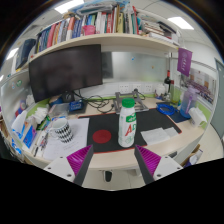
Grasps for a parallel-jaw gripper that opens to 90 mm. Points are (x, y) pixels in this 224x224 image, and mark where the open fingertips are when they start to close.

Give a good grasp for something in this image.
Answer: [[119, 108], [135, 111]]

